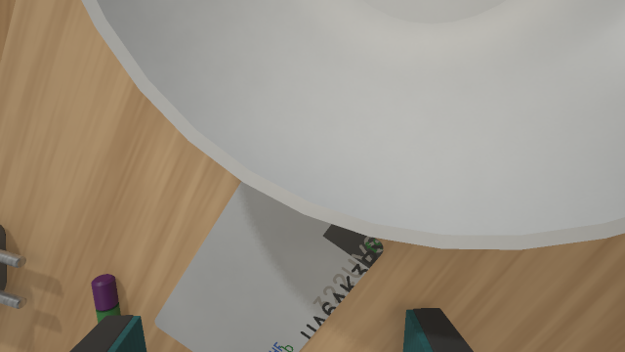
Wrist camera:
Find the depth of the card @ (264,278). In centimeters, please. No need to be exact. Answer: 12 centimeters
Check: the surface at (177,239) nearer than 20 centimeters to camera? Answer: yes
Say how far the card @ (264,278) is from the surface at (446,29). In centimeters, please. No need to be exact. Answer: 10 centimeters
